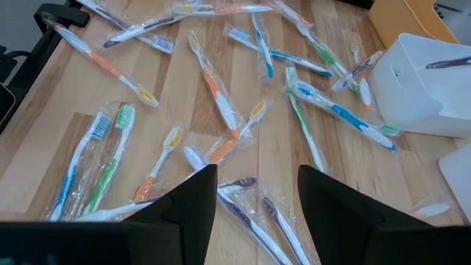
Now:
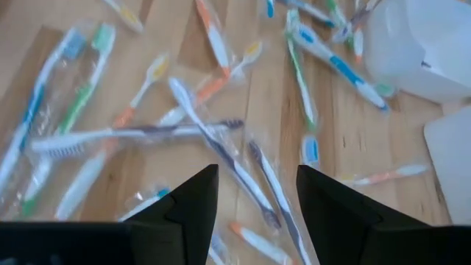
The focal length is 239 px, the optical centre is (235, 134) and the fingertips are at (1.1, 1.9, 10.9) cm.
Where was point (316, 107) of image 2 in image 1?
[324, 155]
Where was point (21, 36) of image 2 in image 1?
[58, 125]
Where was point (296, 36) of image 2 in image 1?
[297, 91]
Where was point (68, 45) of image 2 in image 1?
[96, 127]
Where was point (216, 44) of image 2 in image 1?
[224, 109]
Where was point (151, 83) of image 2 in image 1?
[168, 153]
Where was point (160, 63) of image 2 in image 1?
[175, 133]
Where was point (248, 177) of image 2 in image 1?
[265, 235]
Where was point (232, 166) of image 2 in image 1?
[249, 225]
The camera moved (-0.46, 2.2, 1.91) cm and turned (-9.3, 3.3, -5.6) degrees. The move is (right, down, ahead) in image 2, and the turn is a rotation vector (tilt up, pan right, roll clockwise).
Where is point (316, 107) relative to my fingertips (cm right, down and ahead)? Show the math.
In image 1: (324, 155)
Lens distortion: small
Corrected for the turn = (324, 155) rotated by (9.3, -3.3, 5.6) degrees = (308, 124)
Shift in y = 124 - 107 = 17 px
Pixels from centre = 124 - 134 = -10 px
Depth = (focal length · move down - pixels from centre · move ahead) / shift = (239 · 2.2 - (-10) · 1.91) / 17 = (525.8 - (-19.1)) / 17 = 544.9 / 17 = 32.1 cm
Right of the camera = (x - centre x) · depth / focal length = (316 - 235) · 32.1 / 239 = 10.9 cm
Down from the camera = (y - centre y) · depth / focal length = (107 - 134) · 32.1 / 239 = -3.6 cm
Offset = (right, down, depth) - fingertips = (10.9, -3.6, 32.1) - (1.1, 1.9, 10.9) = (9.8, -5.5, 21.2) cm
Would closing now pinch that exact spot? no
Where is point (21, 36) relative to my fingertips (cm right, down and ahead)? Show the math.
In image 1: (58, 125)
Lens distortion: small
Corrected for the turn = (58, 125) rotated by (9.3, -3.3, 5.6) degrees = (34, 65)
Shift in y = 65 - 36 = 29 px
Pixels from centre = 65 - 134 = -69 px
Depth = (focal length · move down - pixels from centre · move ahead) / shift = (239 · 2.2 - (-69) · 1.91) / 29 = (525.8 - (-131.79)) / 29 = 657.59 / 29 = 22.7 cm
Right of the camera ≈ -20.5 cm
Down from the camera ≈ -9.4 cm
Offset = (right, down, depth) - fingertips = (-20.5, -9.4, 22.7) - (1.1, 1.9, 10.9) = (-21.6, -11.3, 11.8) cm
Would closing now pinch that exact spot? no
